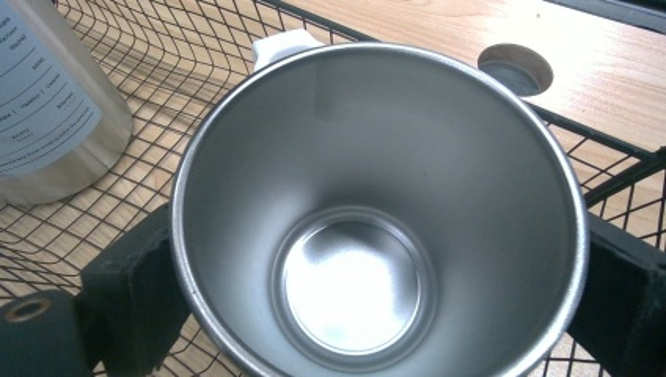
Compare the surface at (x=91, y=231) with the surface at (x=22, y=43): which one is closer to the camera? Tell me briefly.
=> The surface at (x=22, y=43), by the look of it.
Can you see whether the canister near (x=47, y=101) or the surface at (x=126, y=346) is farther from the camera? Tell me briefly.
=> The canister near (x=47, y=101) is more distant.
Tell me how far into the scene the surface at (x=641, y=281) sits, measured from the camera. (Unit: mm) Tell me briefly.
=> Roughly 60 mm.
